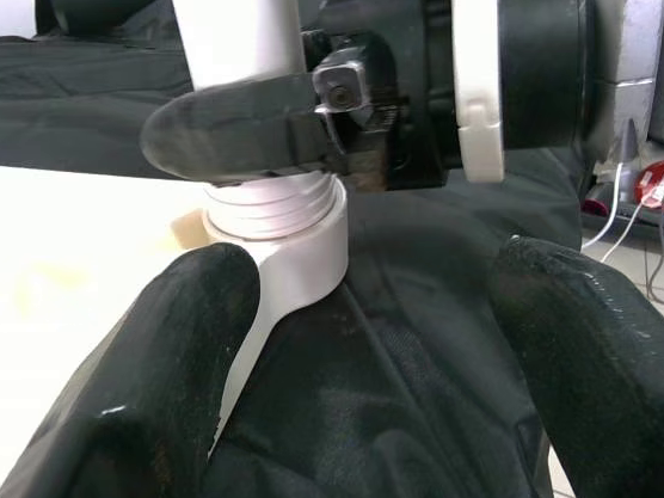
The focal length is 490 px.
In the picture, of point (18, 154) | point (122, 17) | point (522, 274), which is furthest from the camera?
point (122, 17)

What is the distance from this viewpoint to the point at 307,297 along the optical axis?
169 millimetres

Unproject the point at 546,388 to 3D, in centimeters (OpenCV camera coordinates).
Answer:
(3.4, 2.2, 7.8)

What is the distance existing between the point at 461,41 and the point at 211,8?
59mm

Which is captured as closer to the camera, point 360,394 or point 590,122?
point 590,122

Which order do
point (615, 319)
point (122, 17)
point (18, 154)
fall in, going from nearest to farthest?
point (615, 319), point (18, 154), point (122, 17)

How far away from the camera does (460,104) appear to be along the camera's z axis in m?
0.10

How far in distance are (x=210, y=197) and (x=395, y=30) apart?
7.5cm

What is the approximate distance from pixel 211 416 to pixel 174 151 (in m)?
0.08

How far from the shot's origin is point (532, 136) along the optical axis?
4.59 inches

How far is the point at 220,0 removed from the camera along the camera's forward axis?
11.3cm

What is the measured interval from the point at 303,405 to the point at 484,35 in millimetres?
106

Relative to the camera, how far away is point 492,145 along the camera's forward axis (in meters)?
0.11

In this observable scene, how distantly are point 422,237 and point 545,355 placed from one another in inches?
4.92

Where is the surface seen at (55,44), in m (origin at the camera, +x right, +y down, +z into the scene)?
(-0.266, -0.197, 0.461)

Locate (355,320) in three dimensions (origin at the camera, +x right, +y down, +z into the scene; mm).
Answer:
(8, 24, 166)

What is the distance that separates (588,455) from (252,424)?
0.304 feet

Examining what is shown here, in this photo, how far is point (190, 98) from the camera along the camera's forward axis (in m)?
0.12

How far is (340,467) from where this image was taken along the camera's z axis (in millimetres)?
126

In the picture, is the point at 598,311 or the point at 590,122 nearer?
the point at 598,311

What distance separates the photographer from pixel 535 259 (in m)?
0.08

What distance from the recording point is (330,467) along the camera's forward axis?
0.13 metres

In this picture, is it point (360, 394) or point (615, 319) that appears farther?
point (360, 394)
